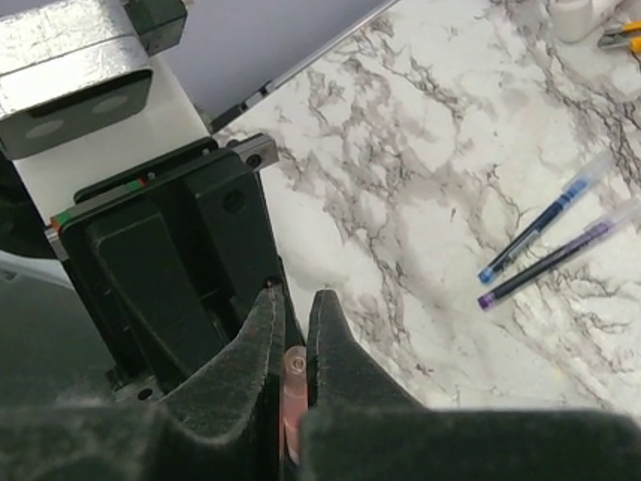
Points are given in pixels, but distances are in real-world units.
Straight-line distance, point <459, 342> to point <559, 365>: 75 mm.
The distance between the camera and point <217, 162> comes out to 186 mm.
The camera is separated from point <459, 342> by 455 mm.
